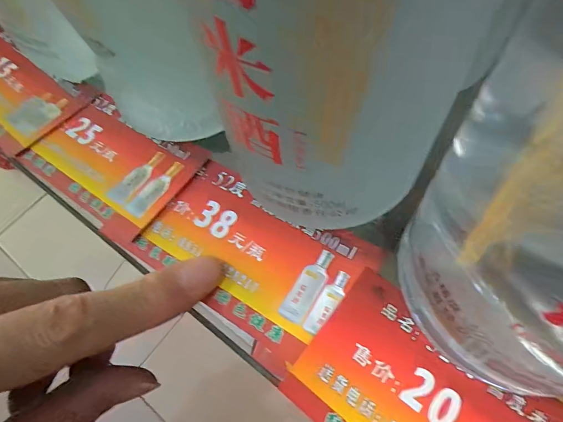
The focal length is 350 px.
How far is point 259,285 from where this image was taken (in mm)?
123

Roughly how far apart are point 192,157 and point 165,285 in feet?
0.196

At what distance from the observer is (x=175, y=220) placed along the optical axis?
0.452 feet

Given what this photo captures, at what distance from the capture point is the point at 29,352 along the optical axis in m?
0.099

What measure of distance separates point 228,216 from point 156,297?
0.041 m

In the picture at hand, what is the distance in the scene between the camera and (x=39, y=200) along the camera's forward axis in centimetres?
20.7

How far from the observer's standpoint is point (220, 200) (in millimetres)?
141

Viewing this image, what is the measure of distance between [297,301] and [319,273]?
0.013 metres

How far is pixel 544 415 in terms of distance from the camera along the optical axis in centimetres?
9.9

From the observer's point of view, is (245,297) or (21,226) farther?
(21,226)

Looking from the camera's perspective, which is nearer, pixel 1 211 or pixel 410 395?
pixel 410 395

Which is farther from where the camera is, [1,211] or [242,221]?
[1,211]

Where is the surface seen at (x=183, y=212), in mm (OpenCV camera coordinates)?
(-39, 1, 139)

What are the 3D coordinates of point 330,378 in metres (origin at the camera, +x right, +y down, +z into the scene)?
(0.015, 0.052, 0.107)

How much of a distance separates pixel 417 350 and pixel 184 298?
0.254 ft

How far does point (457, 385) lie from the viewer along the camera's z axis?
0.105 meters

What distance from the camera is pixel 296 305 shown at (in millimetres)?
119

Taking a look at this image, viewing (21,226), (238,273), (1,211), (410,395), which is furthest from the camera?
(21,226)

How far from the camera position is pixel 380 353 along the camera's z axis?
110mm

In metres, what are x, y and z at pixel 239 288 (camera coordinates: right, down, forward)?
(-0.015, 0.028, 0.123)

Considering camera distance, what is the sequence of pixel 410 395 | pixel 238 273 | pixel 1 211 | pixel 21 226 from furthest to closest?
1. pixel 21 226
2. pixel 1 211
3. pixel 238 273
4. pixel 410 395

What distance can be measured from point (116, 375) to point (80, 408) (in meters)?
0.015

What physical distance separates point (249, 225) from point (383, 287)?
5.4 centimetres
